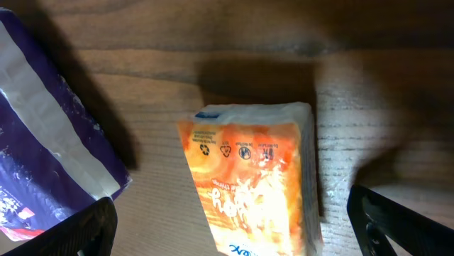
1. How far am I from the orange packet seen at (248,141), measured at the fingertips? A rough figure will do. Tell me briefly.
I'd put it at 4 centimetres.
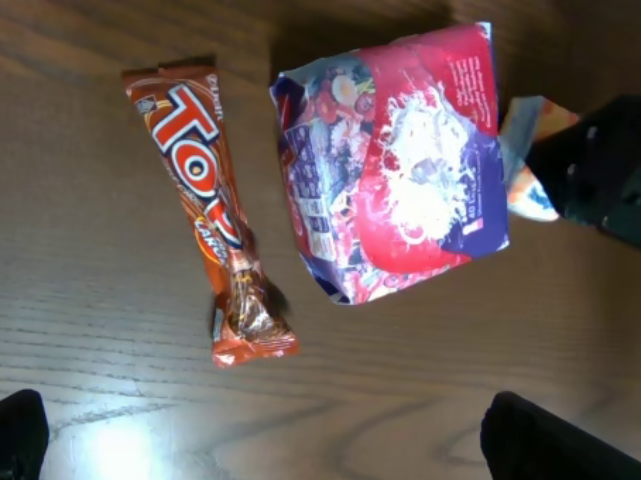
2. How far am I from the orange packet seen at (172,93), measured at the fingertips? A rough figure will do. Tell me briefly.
I'd put it at 19 centimetres.
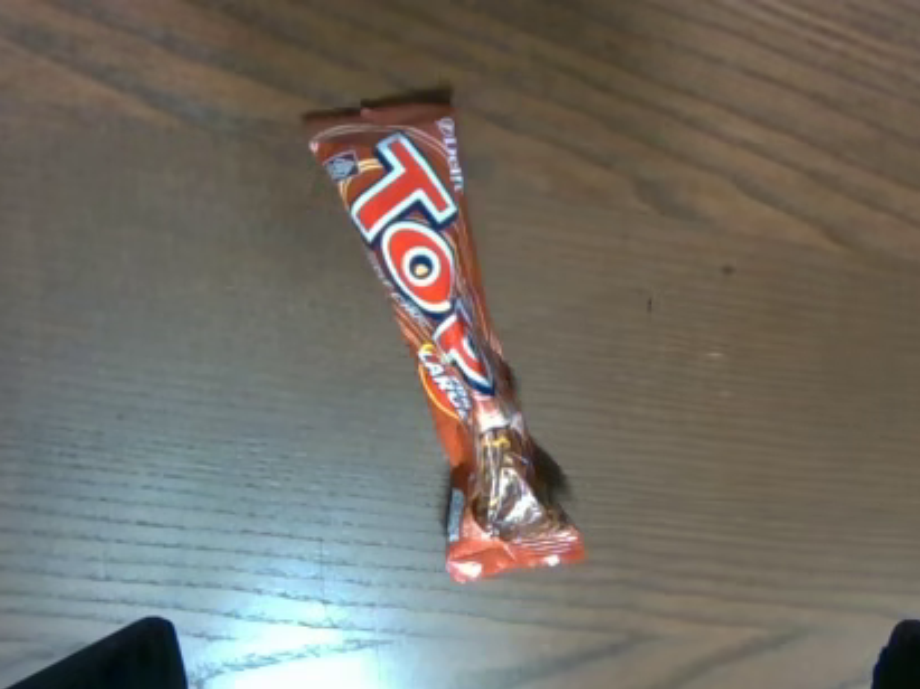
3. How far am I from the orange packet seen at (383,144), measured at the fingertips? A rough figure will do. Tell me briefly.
I'd put it at 19 centimetres.
